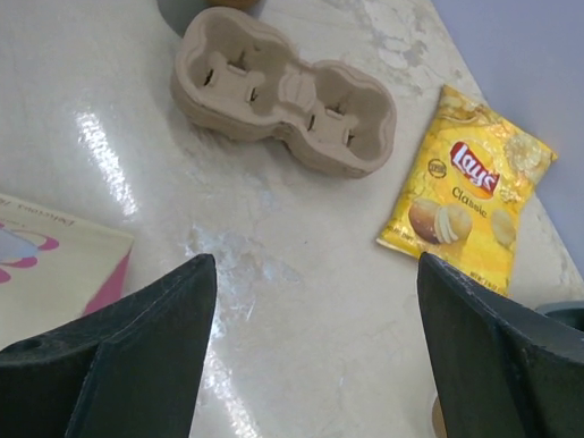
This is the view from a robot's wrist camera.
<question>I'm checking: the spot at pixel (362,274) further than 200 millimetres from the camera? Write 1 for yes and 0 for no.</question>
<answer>1</answer>
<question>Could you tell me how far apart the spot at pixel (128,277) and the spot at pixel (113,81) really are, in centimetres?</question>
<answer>18.3</answer>
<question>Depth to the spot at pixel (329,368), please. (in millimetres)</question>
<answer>435</answer>
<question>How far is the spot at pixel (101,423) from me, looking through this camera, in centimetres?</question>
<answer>7.3</answer>
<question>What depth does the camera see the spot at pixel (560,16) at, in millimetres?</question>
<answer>476</answer>
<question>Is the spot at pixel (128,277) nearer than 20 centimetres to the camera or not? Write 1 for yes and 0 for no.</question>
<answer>0</answer>
